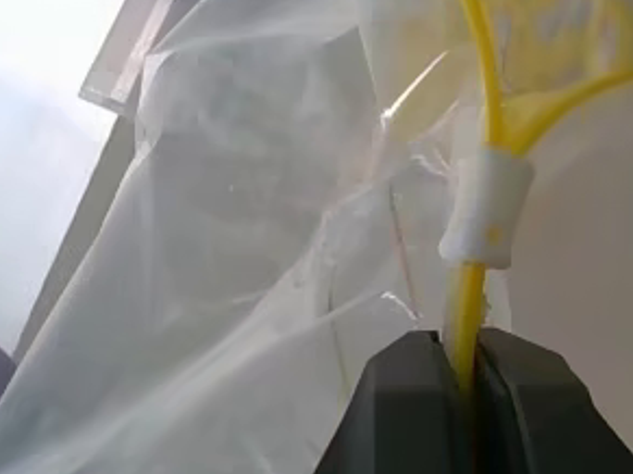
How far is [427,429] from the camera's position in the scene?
0.233 feet

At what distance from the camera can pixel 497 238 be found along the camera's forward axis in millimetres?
92

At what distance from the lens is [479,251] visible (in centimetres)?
9.2

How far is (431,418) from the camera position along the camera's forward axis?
0.072 metres

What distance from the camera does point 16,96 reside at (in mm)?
824

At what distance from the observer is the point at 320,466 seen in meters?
0.073

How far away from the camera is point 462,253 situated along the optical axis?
9.2 centimetres

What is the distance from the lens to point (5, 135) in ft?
2.710
